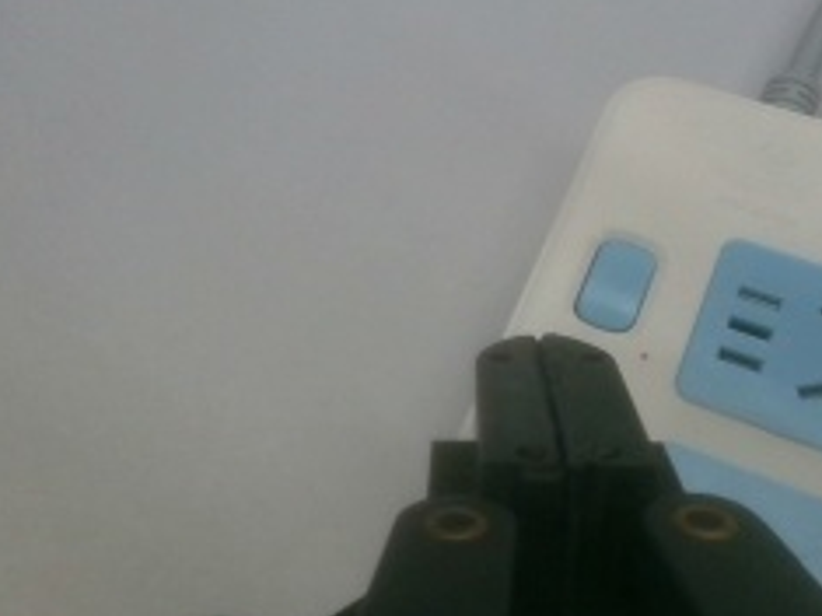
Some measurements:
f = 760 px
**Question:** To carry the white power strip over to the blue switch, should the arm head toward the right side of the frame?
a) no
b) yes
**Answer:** a

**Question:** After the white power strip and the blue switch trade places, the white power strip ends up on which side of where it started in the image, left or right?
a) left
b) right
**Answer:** a

